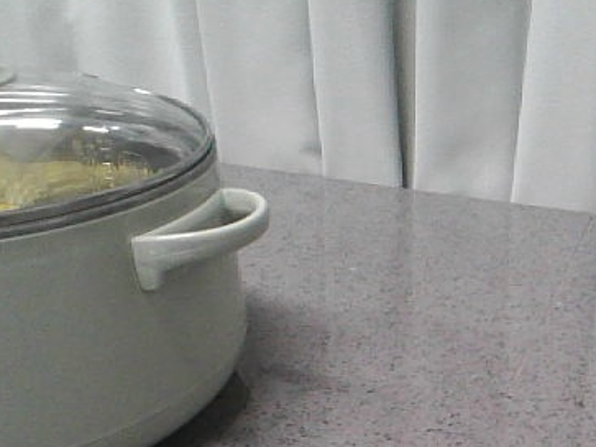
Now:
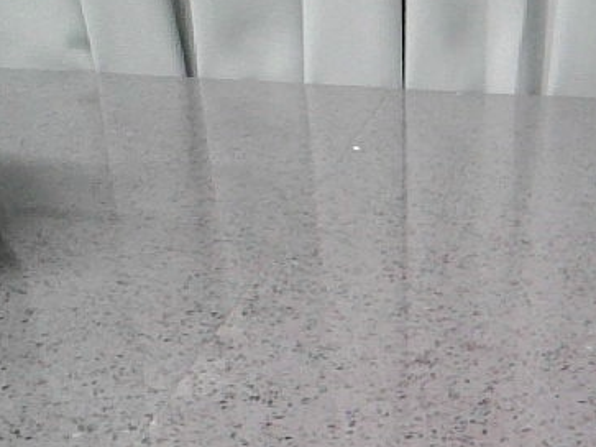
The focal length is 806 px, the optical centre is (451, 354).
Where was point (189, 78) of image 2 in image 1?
[405, 189]
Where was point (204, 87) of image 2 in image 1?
[417, 203]
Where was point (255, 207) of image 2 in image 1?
[463, 384]
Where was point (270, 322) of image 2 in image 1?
out of view
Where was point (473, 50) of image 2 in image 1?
out of view
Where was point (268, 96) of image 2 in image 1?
[476, 220]
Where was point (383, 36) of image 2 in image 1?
[592, 165]
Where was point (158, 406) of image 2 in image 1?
out of view
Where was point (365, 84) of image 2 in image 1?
[568, 207]
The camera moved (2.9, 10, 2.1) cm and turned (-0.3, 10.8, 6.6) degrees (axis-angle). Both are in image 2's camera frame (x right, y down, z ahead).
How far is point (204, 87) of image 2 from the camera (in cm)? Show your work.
Same point in image 1: (417, 203)
Lens distortion: small
Corrected for the turn = (417, 203) rotated by (0.3, -10.8, -6.6) degrees = (244, 208)
Shift in y = 208 - 87 = 121 px
Pixels from centre = 208 - 354 = -146 px
Depth = (focal length * move down - pixels from centre * move ahead) / shift = (806 * 10 - (-146) * 2.1) / 121 = (8060 - (-306.6)) / 121 = 8366.6 / 121 = 69.1 cm
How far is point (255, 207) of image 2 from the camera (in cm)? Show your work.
Same point in image 1: (463, 384)
Lens distortion: small
Corrected for the turn = (463, 384) rotated by (0.3, -10.8, -6.6) degrees = (313, 387)
Shift in y = 387 - 207 = 180 px
Pixels from centre = 387 - 354 = 33 px
Depth = (focal length * move down - pixels from centre * move ahead) / shift = (806 * 10 - 33 * 2.1) / 180 = (8060 - 69.3) / 180 = 7990.7 / 180 = 44.4 cm
